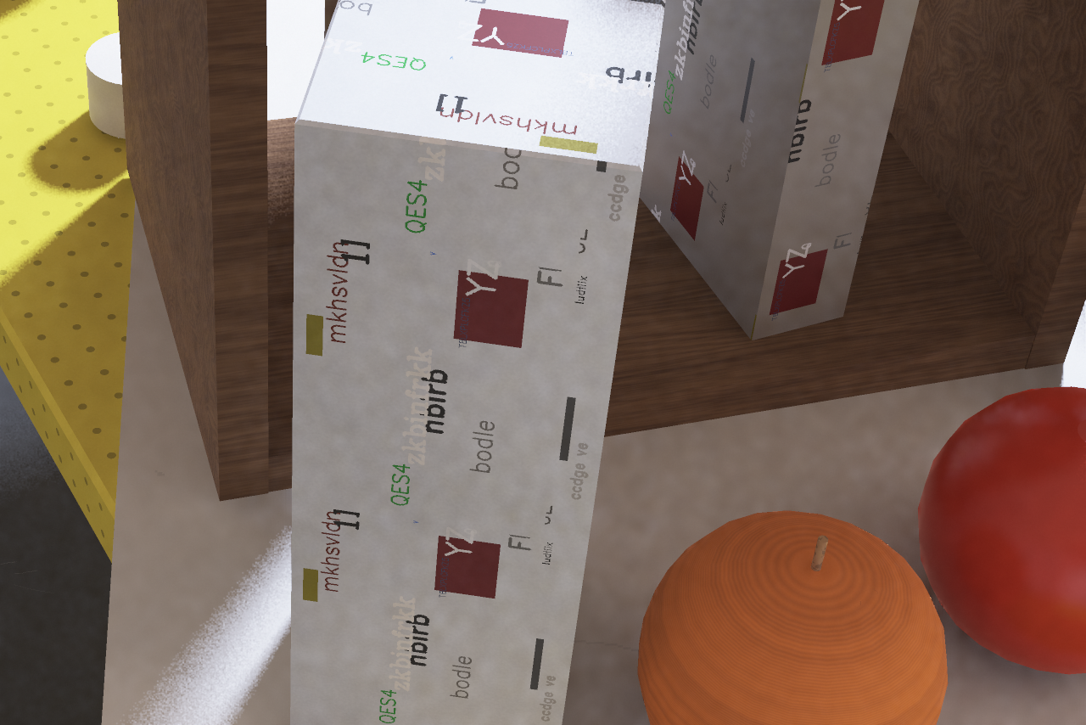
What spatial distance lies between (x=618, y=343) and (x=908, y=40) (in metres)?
0.130

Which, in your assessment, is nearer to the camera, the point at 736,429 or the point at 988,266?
the point at 736,429

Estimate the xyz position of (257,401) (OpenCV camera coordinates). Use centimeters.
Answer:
(-8.0, 1.1, 59.0)

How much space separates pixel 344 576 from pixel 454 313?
0.297 ft

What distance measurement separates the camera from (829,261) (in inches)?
25.70

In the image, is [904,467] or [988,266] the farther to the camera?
[988,266]

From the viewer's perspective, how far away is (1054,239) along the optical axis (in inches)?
25.86

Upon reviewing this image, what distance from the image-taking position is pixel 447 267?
438 millimetres

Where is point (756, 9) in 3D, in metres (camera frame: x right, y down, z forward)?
(0.062, -0.103, 0.610)

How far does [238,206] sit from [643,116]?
0.150 metres

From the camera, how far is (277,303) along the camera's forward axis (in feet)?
2.154

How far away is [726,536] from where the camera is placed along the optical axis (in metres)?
0.528

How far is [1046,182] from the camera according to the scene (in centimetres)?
65.6

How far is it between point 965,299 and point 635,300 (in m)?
0.110

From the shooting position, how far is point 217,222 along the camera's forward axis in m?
0.543

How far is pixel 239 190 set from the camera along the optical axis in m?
0.538

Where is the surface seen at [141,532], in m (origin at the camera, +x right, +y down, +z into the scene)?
(-0.115, 0.049, 0.600)

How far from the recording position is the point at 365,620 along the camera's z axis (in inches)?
20.30

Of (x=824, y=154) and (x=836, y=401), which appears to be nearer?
(x=824, y=154)

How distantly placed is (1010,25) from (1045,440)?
0.168 m

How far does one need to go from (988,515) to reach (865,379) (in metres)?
0.119
